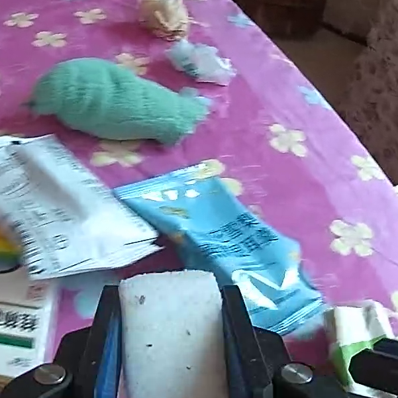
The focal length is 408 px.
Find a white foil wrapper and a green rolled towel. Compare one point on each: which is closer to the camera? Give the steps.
White foil wrapper: pixel (55, 203), depth ≈ 21.3 cm
Green rolled towel: pixel (121, 101), depth ≈ 28.6 cm
Compare the depths: 21.3 < 28.6
Closer to the camera: white foil wrapper
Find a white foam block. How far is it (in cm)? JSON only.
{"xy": [177, 375], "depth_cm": 9.7}
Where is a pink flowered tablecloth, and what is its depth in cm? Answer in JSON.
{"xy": [300, 84], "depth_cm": 41.2}
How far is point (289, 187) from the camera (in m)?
0.305
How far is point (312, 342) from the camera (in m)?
0.223
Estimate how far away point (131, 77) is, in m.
0.297
